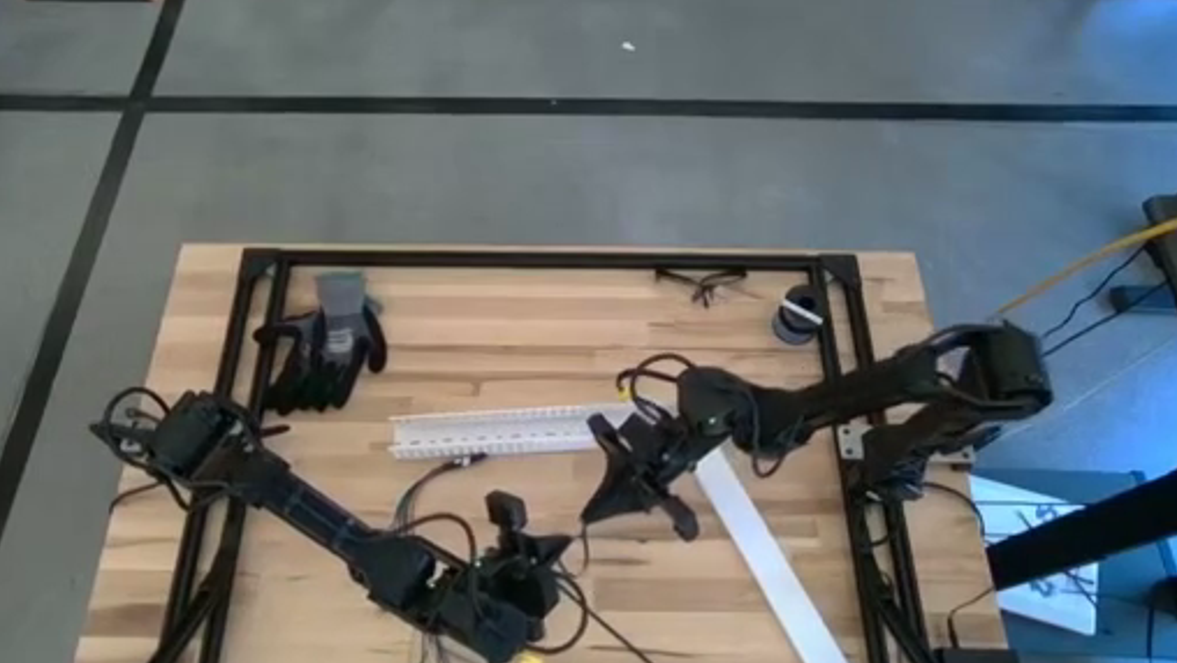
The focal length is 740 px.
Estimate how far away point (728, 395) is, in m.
0.778
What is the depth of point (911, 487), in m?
0.926
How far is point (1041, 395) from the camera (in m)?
0.680
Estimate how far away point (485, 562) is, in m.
0.835
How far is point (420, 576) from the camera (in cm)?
76.1
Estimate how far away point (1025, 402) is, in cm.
67.5
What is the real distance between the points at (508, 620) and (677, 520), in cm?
20.3
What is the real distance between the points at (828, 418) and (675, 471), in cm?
17.5
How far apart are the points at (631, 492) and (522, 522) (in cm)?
12.7
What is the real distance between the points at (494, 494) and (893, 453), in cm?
48.5
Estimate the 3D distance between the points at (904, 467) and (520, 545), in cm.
47.4
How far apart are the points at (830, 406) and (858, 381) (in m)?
0.039
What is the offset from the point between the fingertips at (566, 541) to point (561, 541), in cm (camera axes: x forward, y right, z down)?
-1.7, -0.6, -0.4
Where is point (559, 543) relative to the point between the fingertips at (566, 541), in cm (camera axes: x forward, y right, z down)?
-2.1, -0.9, -0.2
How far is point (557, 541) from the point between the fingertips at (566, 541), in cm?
2.3
